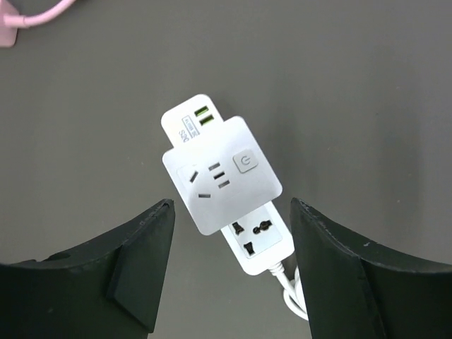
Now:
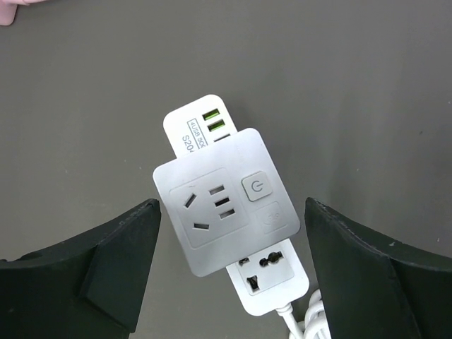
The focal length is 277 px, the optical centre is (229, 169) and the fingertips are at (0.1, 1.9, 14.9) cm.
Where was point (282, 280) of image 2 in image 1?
[273, 243]
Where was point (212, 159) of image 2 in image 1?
[208, 143]
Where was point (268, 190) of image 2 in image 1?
[254, 162]
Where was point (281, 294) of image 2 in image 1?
[272, 255]
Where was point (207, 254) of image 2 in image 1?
[210, 217]
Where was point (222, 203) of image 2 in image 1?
[219, 176]
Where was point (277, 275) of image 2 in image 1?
[268, 239]
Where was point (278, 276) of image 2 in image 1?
[269, 240]
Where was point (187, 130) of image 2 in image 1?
[182, 125]
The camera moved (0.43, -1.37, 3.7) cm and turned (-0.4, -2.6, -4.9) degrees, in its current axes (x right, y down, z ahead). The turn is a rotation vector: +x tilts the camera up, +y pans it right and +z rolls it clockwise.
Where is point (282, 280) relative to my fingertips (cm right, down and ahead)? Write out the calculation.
In image 1: (273, 243)
Lens distortion: small
Corrected for the turn = (273, 243) rotated by (0.4, 2.6, 4.9) degrees = (279, 246)
Disparity in y = 246 - 280 = -34 px
Pixels from centre = 246 - 169 = 77 px
Depth = (focal length * move down - pixels from centre * move ahead) / disparity = (277 * (-1.37) - 77 * 3.7) / (-34) = (-379.49 - 284.9) / (-34) = -664.39 / (-34) = 19.5 cm
Right of the camera = (x - centre x) * depth / focal length = (282 - 229) * 19.5 / 277 = 3.7 cm
Down from the camera = (y - centre y) * depth / focal length = (280 - 169) * 19.5 / 277 = 7.8 cm
From the fingertips = (right, down, depth) - fingertips = (3.7, 7.8, 19.5) - (0.1, 1.9, 14.9) = (3.6, 5.9, 4.6) cm
Between the fingers? no
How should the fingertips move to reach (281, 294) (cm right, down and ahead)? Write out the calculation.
In image 1: (272, 255)
Lens distortion: small
Corrected for the turn = (272, 255) rotated by (0.4, 2.6, 4.9) degrees = (277, 257)
Disparity in y = 257 - 294 = -37 px
Pixels from centre = 257 - 169 = 88 px
Depth = (focal length * move down - pixels from centre * move ahead) / disparity = (277 * (-1.37) - 88 * 3.7) / (-37) = (-379.49 - 325.6) / (-37) = -705.09 / (-37) = 19.1 cm
Right of the camera = (x - centre x) * depth / focal length = (281 - 229) * 19.1 / 277 = 3.6 cm
Down from the camera = (y - centre y) * depth / focal length = (294 - 169) * 19.1 / 277 = 8.6 cm
From the fingertips = (right, down, depth) - fingertips = (3.6, 8.6, 19.1) - (0.1, 1.9, 14.9) = (3.5, 6.7, 4.2) cm
Between the fingers? no
